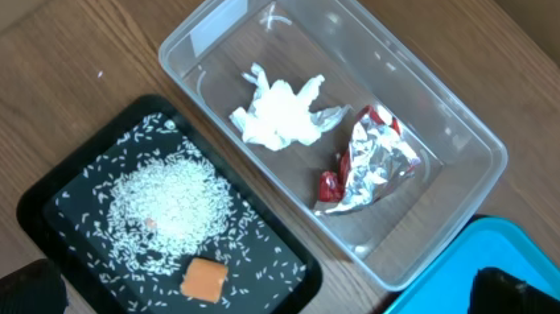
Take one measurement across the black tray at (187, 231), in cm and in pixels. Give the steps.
Real size ≈ 19.7 cm
Edges: (98, 313), (242, 182)
Size in pixels = √((242 − 98)² + (313 − 182)²) = 195 px
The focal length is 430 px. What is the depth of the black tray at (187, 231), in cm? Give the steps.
Depth = focal length × real size / size in pixels = 430 × 19.7 / 195 = 43.4 cm
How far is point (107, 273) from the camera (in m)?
0.444
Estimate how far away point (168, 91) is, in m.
0.490
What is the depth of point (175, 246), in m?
0.456
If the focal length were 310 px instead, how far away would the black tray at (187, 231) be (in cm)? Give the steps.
Depth = focal length × real size / size in pixels = 310 × 19.7 / 195 = 31.3 cm
